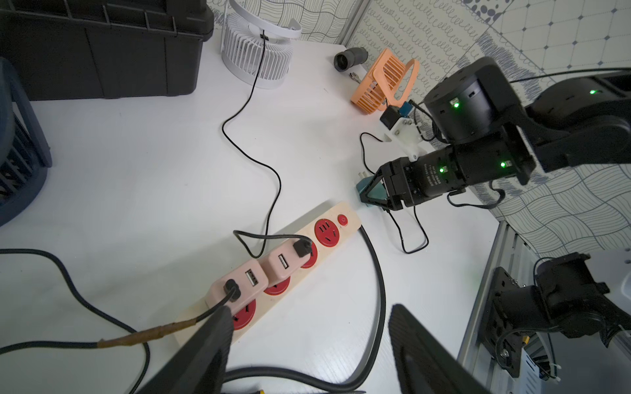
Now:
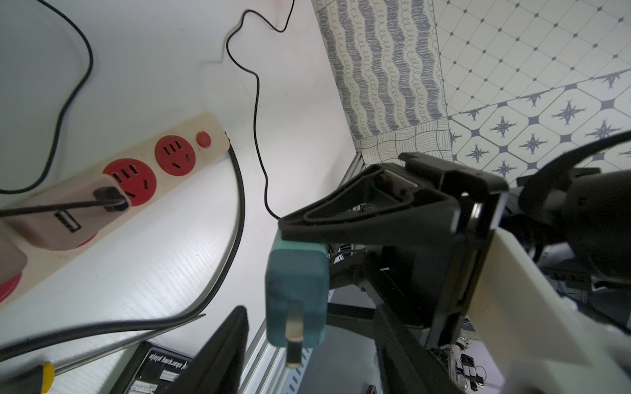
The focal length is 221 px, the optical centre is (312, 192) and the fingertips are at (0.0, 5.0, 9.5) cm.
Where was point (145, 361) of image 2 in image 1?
out of view
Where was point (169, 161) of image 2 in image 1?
[323, 236]
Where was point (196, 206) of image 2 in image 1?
[343, 276]
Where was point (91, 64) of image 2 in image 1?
[280, 187]
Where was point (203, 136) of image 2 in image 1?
[342, 217]
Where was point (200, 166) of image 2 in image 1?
[342, 239]
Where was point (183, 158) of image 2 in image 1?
[331, 234]
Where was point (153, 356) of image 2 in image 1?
out of view
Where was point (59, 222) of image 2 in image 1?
[280, 261]
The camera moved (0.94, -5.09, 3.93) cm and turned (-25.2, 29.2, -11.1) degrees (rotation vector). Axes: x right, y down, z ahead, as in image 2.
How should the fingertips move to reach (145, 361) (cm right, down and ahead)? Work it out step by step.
Same point in image 1: out of view, so can't triangulate
Depth ≈ 18.5 cm
Right of the camera ≈ -14.0 cm
Down from the camera ≈ 13.3 cm
From the fingertips = (right, down, depth) − fingertips = (-14.0, 13.3, 18.5) − (0.0, 5.0, 9.5) = (-14.0, 8.3, 9.0) cm
Would closing now pinch that exact spot? no
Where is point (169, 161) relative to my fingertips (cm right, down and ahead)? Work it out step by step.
Same point in image 1: (323, 236)
Lens distortion: small, but non-square pixels can throw off triangulation
Depth ≈ 19.8 cm
Right of the camera ≈ -12.8 cm
Down from the camera ≈ -2.6 cm
From the fingertips = (right, down, depth) − fingertips = (-12.8, -2.6, 19.8) − (0.0, 5.0, 9.5) = (-12.8, -7.6, 10.3) cm
Would closing now pinch that exact spot? no
